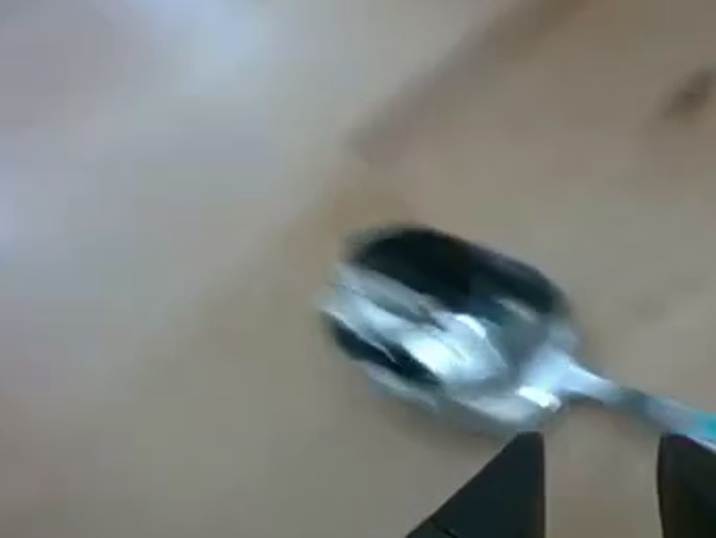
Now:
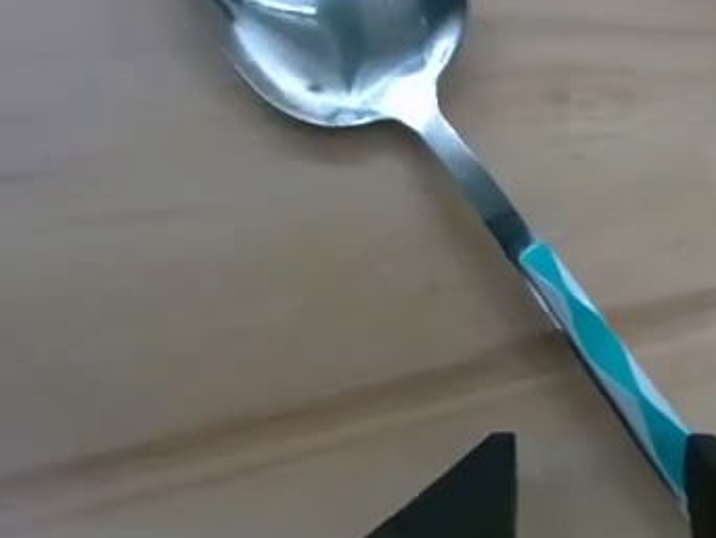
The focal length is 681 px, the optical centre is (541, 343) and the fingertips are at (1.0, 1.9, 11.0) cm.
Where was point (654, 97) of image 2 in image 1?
[715, 277]
